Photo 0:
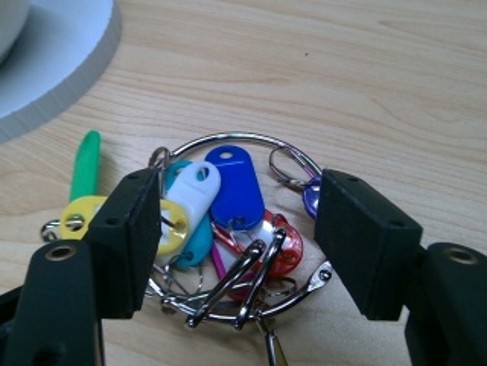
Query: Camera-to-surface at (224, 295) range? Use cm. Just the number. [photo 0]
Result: 11.7
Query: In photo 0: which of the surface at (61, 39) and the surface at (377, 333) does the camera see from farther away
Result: surface at (61, 39)
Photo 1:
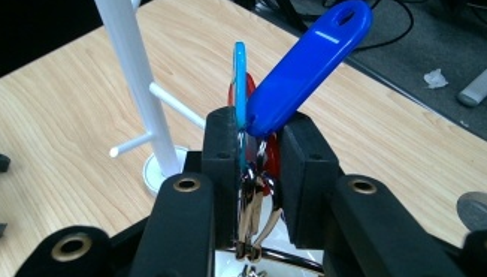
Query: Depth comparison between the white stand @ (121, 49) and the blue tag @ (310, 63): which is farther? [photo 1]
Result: white stand
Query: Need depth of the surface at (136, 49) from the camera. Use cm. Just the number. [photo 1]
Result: 20.3
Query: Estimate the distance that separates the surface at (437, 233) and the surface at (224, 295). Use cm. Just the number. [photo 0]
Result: 9.2
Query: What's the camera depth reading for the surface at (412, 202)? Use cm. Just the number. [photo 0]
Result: 15.0
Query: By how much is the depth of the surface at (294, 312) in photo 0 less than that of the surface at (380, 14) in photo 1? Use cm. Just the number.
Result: 142.6
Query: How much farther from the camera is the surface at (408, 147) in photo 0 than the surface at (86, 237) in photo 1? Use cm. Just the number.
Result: 10.2
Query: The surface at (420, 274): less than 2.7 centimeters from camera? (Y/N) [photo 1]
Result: N
